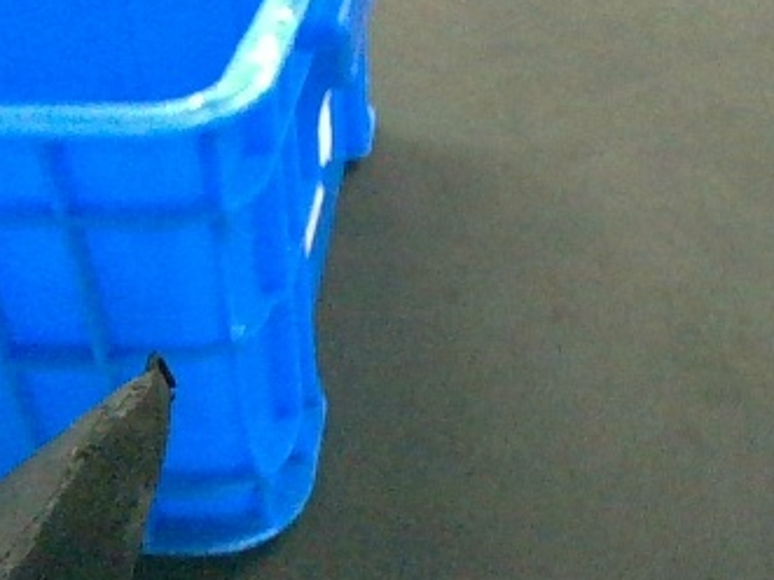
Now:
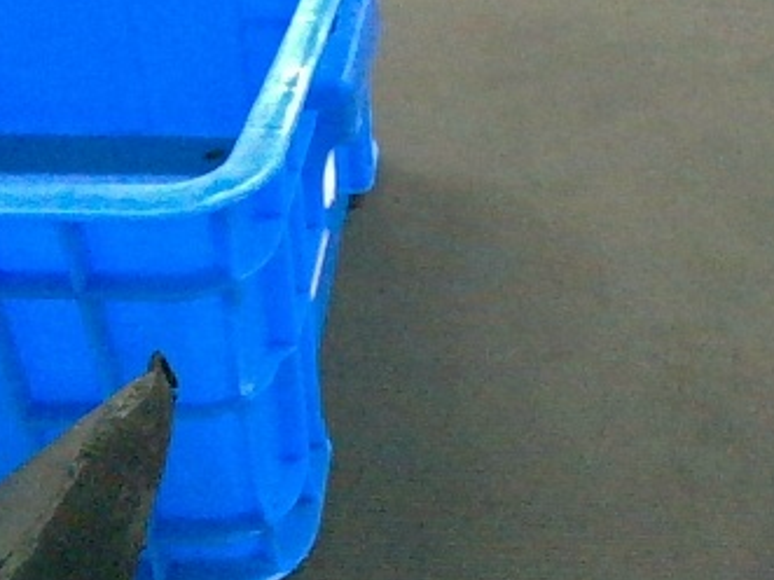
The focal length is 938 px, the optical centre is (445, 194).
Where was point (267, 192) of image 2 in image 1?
[259, 124]
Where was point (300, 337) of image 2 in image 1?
[294, 283]
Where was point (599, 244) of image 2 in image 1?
[602, 209]
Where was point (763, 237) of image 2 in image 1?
[769, 202]
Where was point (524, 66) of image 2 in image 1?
[524, 39]
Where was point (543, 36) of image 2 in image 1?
[543, 10]
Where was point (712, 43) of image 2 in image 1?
[714, 17]
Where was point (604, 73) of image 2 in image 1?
[605, 46]
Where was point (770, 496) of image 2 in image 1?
out of view
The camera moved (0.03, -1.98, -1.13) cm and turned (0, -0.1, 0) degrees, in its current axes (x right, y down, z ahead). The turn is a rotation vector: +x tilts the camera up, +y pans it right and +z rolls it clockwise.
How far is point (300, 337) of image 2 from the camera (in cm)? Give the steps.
Same point in image 1: (294, 283)
Lens distortion: small
Without the rotation = (294, 283) rotated by (0, 0.1, 0) degrees = (296, 283)
Shift in y = 283 - 337 = -54 px
Pixels from centre = 283 - 194 = 89 px
Depth = (focal length * move down - pixels from centre * move ahead) / shift = (938 * (-1.98) - 89 * (-1.13)) / (-54) = (-1857.24 - (-100.57)) / (-54) = -1756.67 / (-54) = 32.5 cm
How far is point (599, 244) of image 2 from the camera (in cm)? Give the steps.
Same point in image 1: (602, 209)
Lens distortion: small
Without the rotation = (602, 209) rotated by (0, 0.1, 0) degrees = (604, 209)
Shift in y = 209 - 244 = -35 px
Pixels from centre = 209 - 194 = 15 px
Depth = (focal length * move down - pixels from centre * move ahead) / shift = (938 * (-1.98) - 15 * (-1.13)) / (-35) = (-1857.24 - (-16.95)) / (-35) = -1840.29 / (-35) = 52.6 cm
